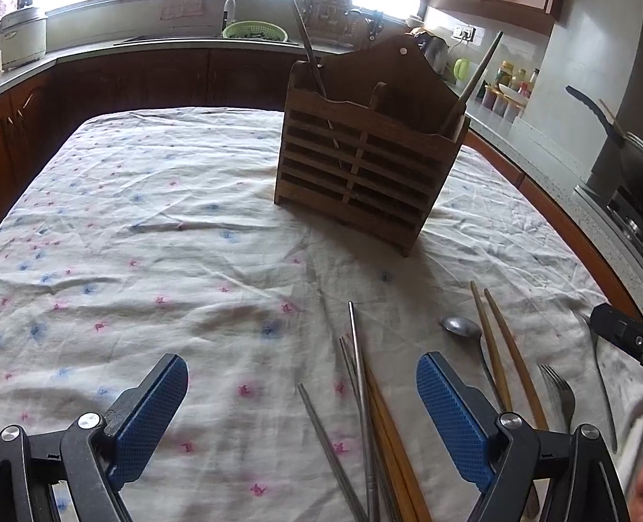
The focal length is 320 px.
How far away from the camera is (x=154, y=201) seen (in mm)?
267

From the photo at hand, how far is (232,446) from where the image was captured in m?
0.140

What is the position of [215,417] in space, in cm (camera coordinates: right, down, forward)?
(-5.6, 8.5, 15.0)

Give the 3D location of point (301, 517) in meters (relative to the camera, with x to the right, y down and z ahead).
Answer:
(-0.007, 0.128, 0.120)

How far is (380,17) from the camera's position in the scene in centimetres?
128.3

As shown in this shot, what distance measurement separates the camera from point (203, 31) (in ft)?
4.246

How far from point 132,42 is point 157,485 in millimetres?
1530

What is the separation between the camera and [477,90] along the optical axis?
3.700ft

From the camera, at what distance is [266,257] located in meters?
0.246

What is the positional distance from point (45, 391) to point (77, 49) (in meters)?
1.675

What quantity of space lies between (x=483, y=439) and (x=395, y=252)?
0.760ft

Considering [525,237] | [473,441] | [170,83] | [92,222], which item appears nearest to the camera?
[473,441]

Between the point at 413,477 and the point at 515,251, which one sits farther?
the point at 515,251

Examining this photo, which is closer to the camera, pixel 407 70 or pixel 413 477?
pixel 413 477

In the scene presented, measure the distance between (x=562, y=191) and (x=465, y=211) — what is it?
0.985 feet

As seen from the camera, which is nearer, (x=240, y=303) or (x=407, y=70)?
(x=240, y=303)

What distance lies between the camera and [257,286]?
0.222 metres

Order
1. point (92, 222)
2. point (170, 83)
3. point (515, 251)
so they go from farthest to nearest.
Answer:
1. point (170, 83)
2. point (515, 251)
3. point (92, 222)

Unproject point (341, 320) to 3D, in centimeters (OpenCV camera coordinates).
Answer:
(1.4, 4.1, 21.9)

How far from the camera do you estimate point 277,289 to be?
224 mm

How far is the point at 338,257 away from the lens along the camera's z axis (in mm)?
266

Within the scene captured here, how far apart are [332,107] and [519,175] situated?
57.0 cm

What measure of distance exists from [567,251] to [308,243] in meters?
0.427
